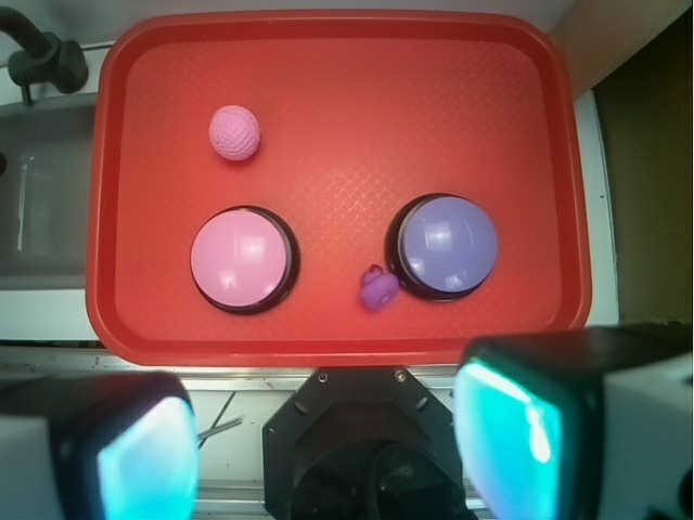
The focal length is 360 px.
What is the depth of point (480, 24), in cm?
30.5
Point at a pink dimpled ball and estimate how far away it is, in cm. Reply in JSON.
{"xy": [235, 132], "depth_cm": 27.1}
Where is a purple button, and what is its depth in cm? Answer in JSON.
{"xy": [447, 239], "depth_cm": 26.3}
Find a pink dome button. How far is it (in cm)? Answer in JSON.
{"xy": [240, 257], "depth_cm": 25.7}
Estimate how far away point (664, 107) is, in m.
0.253
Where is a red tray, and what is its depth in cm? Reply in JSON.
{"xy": [326, 76], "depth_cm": 31.2}
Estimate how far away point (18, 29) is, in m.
0.245
